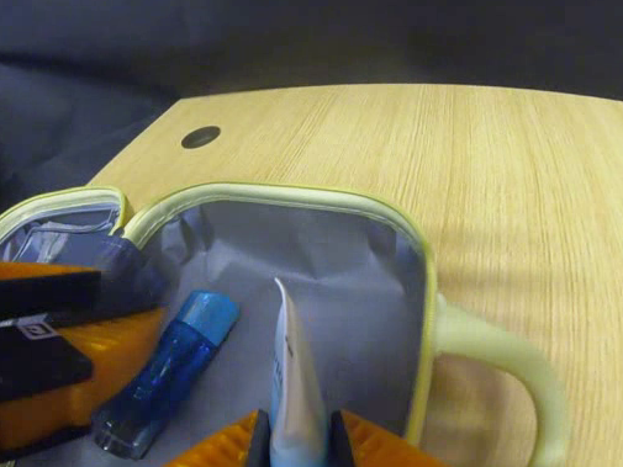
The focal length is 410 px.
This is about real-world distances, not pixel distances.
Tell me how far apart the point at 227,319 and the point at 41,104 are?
61.8 cm

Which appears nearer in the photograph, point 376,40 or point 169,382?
point 169,382

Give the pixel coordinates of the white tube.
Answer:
(295, 381)

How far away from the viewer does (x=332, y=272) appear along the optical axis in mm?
263

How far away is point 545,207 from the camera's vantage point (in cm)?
28.0

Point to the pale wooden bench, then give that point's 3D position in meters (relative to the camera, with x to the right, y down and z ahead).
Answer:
[610,208], at (0.248, -0.025, 0.262)

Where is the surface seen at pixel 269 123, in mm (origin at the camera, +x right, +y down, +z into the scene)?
(-50, -151, 462)

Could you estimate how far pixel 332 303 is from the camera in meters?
0.25

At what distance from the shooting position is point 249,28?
0.41 metres

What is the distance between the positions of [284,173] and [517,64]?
0.30 metres

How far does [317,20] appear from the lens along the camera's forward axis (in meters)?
0.39

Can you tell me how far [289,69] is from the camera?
0.47m

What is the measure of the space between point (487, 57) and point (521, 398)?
15.44 inches

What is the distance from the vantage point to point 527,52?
1.157ft

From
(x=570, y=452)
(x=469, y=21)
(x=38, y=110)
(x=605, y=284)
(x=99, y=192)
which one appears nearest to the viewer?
(x=570, y=452)

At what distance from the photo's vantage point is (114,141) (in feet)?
2.07

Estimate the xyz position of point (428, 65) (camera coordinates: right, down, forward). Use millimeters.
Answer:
(138, -222, 413)

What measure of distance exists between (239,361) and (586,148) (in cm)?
37.9

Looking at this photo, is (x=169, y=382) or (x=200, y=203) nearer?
(x=169, y=382)
